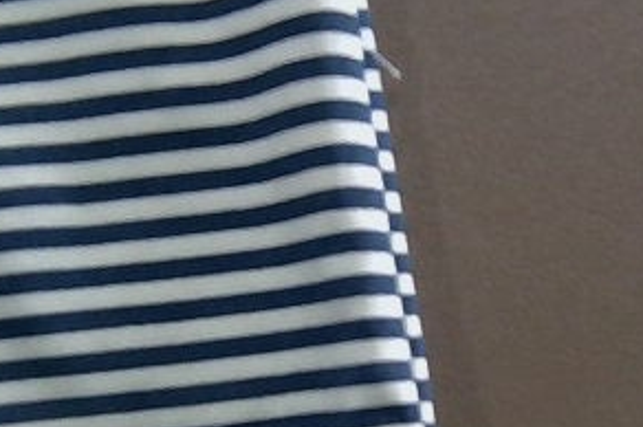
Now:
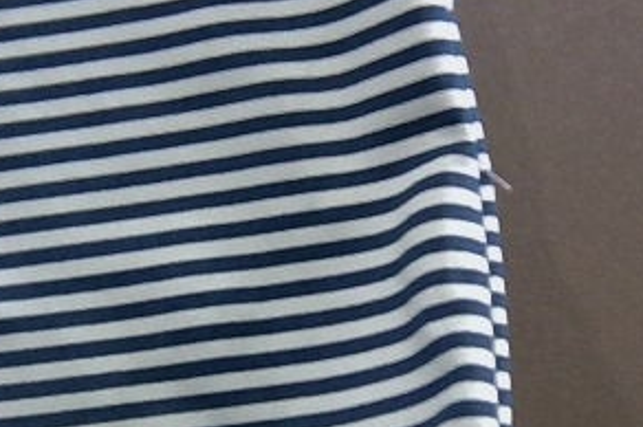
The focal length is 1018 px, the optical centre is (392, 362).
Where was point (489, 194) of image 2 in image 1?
[375, 82]
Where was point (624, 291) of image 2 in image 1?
[538, 207]
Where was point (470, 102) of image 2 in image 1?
out of view
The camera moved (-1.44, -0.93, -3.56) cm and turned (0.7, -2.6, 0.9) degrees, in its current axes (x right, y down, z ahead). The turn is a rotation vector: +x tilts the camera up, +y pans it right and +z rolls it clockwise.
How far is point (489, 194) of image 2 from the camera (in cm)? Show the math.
Match in image 1: (375, 82)
Lens distortion: small
With the camera's turn undone = (375, 82) rotated by (-0.7, 2.6, -0.9) degrees = (417, 95)
Disparity in y = 95 - 194 = -99 px
Pixels from centre = 95 - 362 = -267 px
Depth = (focal length * move down - pixels from centre * move ahead) / disparity = (1018 * (-0.93) - (-267) * (-3.56)) / (-99) = (-946.74 - 950.52) / (-99) = -1897.26 / (-99) = 19.2 cm
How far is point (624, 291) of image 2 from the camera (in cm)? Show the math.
Match in image 1: (538, 207)
Lens distortion: small
With the camera's turn undone = (538, 207) rotated by (-0.7, 2.6, -0.9) degrees = (583, 216)
Disparity in y = 216 - 291 = -75 px
Pixels from centre = 216 - 362 = -146 px
Depth = (focal length * move down - pixels from centre * move ahead) / disparity = (1018 * (-0.93) - (-146) * (-3.56)) / (-75) = (-946.74 - 519.76) / (-75) = -1466.5 / (-75) = 19.6 cm
